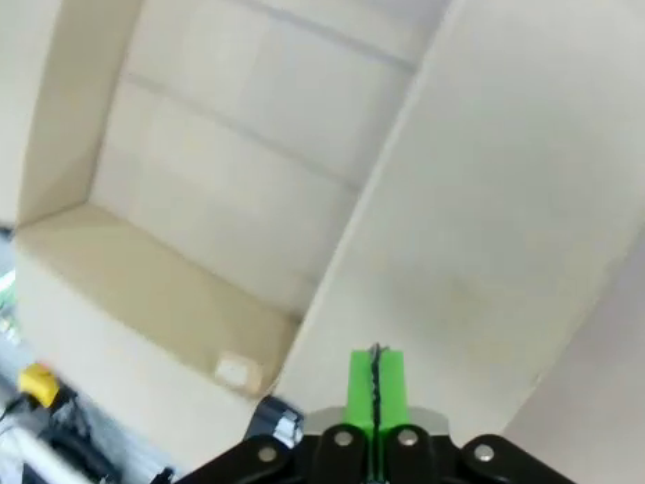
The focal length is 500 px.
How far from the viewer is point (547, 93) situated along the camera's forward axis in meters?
0.21

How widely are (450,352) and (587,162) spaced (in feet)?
0.42

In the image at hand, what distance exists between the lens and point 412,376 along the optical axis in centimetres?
28.3

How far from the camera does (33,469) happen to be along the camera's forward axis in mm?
789

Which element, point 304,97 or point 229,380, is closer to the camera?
point 229,380

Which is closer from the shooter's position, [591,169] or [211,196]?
[591,169]

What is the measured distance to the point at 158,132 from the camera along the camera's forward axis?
0.40 m

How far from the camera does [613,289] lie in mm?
324

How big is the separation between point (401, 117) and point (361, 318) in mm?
114

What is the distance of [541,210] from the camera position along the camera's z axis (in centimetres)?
23.3

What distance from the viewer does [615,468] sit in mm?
362

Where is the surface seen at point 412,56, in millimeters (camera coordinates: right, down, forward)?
(61, -129, 322)

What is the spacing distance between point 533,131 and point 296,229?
0.686 feet

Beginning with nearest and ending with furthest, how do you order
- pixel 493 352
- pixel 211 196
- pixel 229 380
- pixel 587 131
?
pixel 587 131, pixel 493 352, pixel 229 380, pixel 211 196

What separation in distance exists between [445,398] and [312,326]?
91 mm

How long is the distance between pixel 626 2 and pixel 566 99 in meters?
0.06

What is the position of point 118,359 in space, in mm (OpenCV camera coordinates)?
(-156, 89, 349)

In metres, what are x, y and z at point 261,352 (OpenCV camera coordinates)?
(-0.045, 0.082, 0.358)

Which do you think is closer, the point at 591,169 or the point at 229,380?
the point at 591,169

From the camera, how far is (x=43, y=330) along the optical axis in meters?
0.38

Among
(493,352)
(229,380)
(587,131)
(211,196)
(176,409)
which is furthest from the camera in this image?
(211,196)

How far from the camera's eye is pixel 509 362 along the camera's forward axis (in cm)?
26.1

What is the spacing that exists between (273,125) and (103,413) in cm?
64.3
